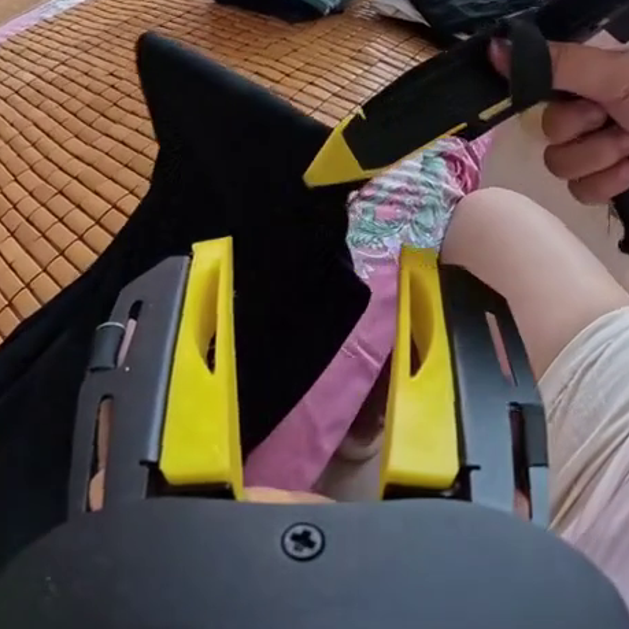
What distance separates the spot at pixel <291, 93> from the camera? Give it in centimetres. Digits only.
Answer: 44.8
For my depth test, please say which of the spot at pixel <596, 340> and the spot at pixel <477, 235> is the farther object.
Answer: spot at pixel <477, 235>
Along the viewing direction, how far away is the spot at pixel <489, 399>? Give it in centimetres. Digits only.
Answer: 7.7
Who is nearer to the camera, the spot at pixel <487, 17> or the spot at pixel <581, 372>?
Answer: spot at pixel <581, 372>
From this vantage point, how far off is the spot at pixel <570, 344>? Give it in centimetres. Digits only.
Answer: 23.5
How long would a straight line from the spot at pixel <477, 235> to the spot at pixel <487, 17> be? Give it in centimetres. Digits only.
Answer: 45.5
